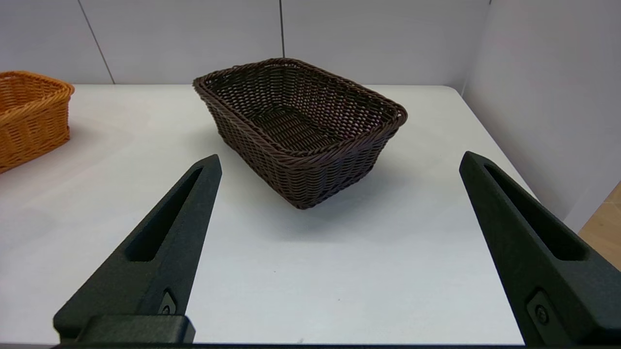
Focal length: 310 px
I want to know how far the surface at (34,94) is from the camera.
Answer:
0.530 m from the camera.
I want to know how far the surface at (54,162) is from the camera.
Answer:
0.470 m from the camera.
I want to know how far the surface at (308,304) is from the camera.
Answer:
0.281 m from the camera.
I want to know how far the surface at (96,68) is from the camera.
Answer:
0.679 m from the camera.
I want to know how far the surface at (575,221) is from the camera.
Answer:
0.354 m from the camera.
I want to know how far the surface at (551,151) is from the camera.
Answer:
0.401 m from the camera.
